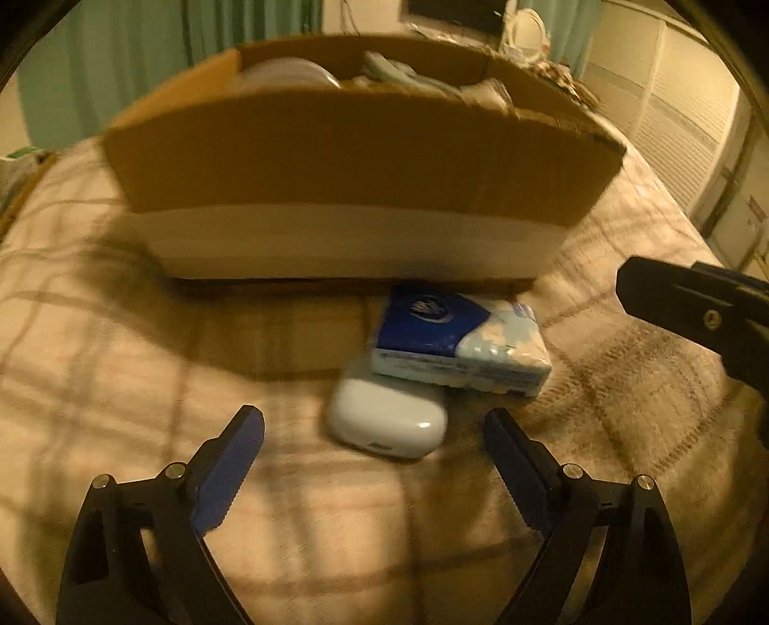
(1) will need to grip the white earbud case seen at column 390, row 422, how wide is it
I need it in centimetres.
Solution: About 3.1cm, judging by the image.
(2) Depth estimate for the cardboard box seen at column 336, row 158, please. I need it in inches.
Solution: Depth: 3.1in.
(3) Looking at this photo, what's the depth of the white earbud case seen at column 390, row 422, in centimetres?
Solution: It's roughly 10.2cm from the lens.
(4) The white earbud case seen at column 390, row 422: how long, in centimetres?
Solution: Looks like 4.6cm.
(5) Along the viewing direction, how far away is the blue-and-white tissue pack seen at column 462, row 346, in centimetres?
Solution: Depth: 10.1cm.
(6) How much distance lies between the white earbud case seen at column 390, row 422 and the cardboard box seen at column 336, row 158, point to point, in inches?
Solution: I get 3.5in.
